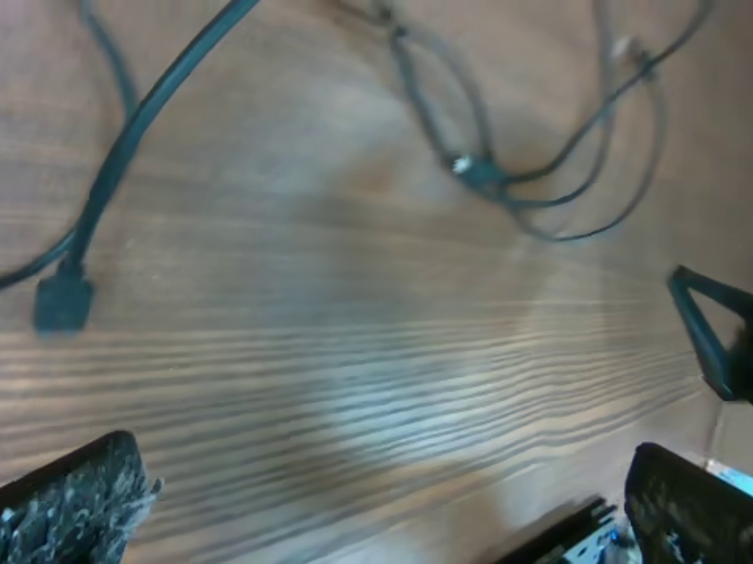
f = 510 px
Input: The plug at [65, 292] — depth? No need to be exact.
Output: 17 centimeters
Input: How far is the plug at [65, 292] displaced sideways from the gripper fingers? No need to be exact.
Output: 11 centimeters left
